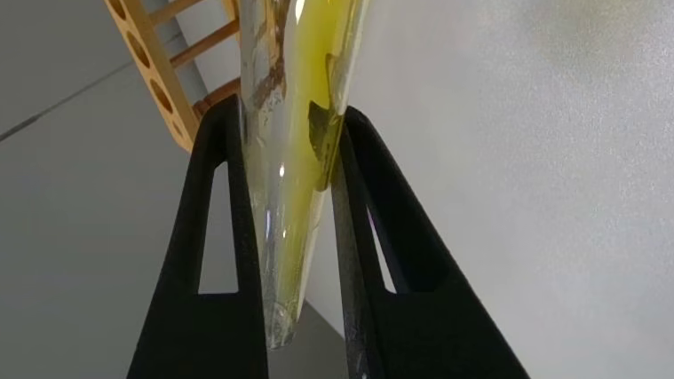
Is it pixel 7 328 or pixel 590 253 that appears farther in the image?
pixel 7 328

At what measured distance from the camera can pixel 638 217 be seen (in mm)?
219

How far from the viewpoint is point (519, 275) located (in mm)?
304

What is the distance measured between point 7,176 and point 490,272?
0.399 m

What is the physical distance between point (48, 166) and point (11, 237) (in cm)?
7.4

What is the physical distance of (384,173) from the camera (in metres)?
0.107

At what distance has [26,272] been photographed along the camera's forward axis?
1.687 feet

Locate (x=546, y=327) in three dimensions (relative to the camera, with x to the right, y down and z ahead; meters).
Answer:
(0.103, 0.068, 0.314)

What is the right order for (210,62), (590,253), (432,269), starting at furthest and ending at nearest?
(210,62)
(590,253)
(432,269)

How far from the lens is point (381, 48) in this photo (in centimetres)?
27.6

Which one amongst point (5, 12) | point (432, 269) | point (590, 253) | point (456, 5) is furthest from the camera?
point (5, 12)

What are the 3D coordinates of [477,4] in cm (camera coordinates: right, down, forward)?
(5.0, -6.7, 21.3)

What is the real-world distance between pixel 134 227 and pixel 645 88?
1.638 feet

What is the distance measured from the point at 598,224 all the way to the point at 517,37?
0.262ft

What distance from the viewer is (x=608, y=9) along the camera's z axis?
0.175 meters

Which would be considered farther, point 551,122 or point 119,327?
point 119,327

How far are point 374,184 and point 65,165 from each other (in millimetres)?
470

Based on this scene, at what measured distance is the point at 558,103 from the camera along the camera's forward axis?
21.3cm

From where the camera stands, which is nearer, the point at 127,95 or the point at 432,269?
the point at 432,269

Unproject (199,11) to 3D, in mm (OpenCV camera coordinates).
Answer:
(-111, -143, 443)

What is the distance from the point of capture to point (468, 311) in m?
0.082

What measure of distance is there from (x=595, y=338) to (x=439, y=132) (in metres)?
0.115

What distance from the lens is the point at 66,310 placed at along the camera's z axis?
0.557m
